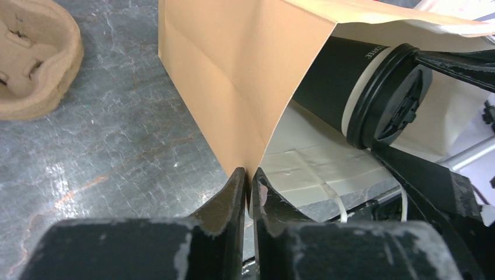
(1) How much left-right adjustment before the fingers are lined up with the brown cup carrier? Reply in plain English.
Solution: The sideways correction needed to align the end effector with the brown cup carrier is 19.6 cm left.
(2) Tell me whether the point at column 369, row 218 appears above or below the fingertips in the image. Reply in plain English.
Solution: In the image, the point at column 369, row 218 is below the fingertips.
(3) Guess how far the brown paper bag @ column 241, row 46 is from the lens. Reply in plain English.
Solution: The distance between the lens and the brown paper bag is 13.2 cm.
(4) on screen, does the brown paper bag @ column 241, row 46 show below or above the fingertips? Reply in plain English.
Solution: The brown paper bag @ column 241, row 46 appears above the fingertips in the photo.
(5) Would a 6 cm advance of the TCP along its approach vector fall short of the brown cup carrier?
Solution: Yep.
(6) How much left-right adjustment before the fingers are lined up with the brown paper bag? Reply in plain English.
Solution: To be in line with the brown paper bag, the fingertips should slide 0.3 cm left.
